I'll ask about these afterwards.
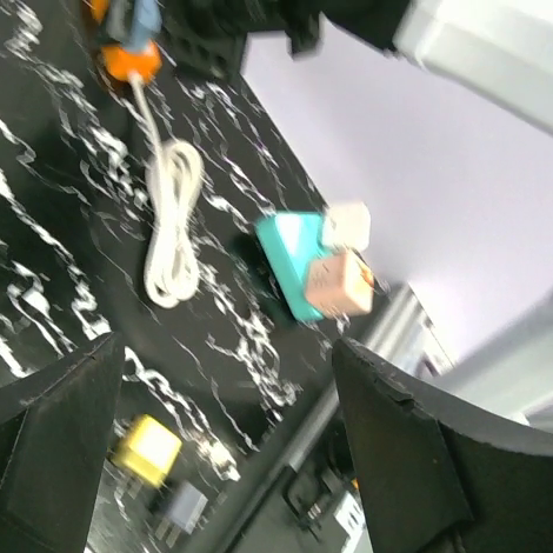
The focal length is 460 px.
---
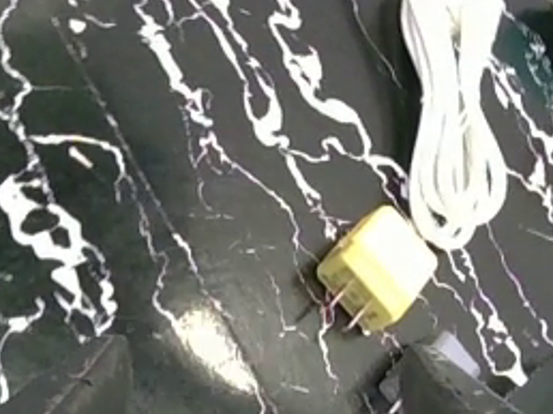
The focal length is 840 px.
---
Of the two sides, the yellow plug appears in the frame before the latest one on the left.
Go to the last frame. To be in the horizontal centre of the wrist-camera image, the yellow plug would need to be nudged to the left.
